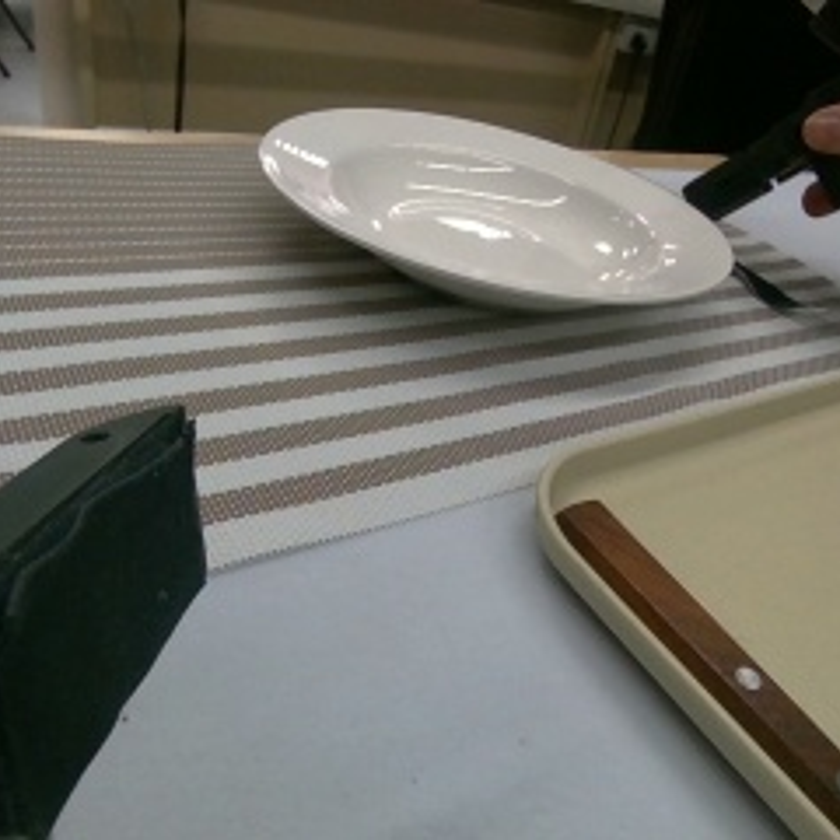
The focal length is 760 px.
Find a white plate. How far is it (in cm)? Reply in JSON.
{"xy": [512, 218], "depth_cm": 39.6}
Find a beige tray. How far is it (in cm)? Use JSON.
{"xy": [785, 498], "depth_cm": 25.0}
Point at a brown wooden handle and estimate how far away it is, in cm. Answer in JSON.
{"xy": [656, 596], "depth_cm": 18.3}
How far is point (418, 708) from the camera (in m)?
0.160
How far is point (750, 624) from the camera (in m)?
0.201
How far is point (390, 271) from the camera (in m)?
0.331
